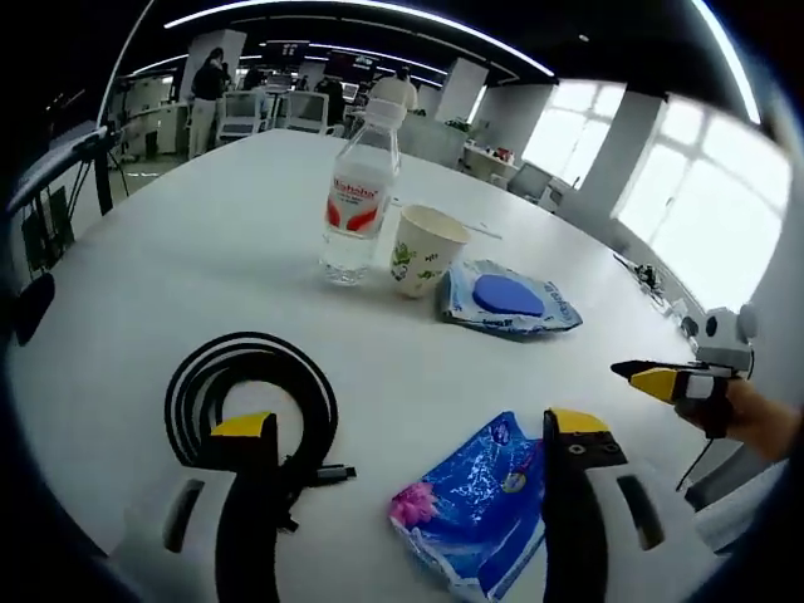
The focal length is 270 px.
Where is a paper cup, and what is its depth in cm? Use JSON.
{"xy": [431, 238], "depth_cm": 22.8}
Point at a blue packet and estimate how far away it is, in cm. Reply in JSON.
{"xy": [470, 521], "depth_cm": 11.8}
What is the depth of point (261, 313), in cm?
20.2
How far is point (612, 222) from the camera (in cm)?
207.0
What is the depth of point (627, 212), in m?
1.923
